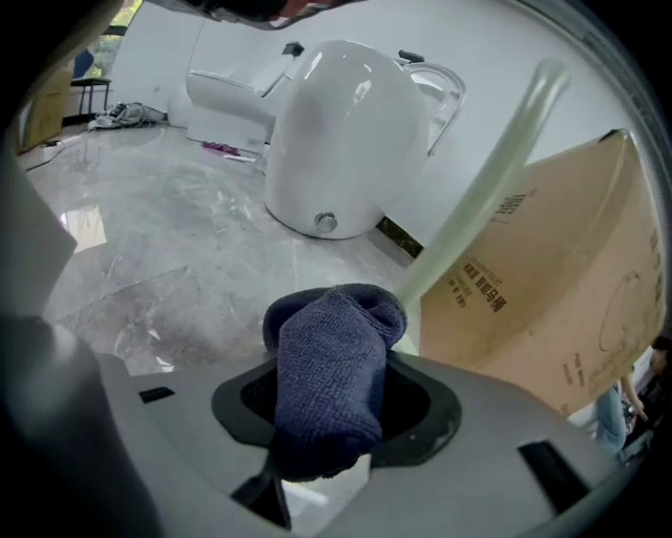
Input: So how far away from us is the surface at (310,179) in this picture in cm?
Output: 31 centimeters
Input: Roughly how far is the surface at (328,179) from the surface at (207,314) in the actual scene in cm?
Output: 32 centimeters
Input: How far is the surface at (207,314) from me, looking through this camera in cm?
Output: 15 centimeters
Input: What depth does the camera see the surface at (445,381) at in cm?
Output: 6 centimeters
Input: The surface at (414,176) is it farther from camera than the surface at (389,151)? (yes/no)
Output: yes
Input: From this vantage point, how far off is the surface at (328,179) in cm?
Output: 31 centimeters
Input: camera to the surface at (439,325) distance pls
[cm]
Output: 32 centimeters
